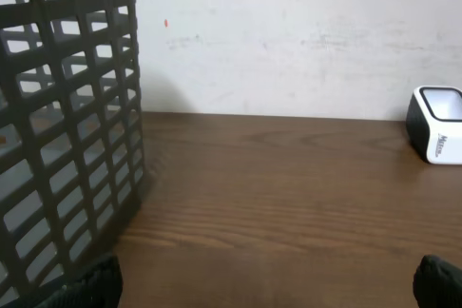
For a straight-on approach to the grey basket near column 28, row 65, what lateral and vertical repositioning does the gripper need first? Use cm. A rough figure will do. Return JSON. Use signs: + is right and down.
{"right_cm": -13, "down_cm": -5}
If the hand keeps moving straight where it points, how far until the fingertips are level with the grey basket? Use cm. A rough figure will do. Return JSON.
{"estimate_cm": 11}
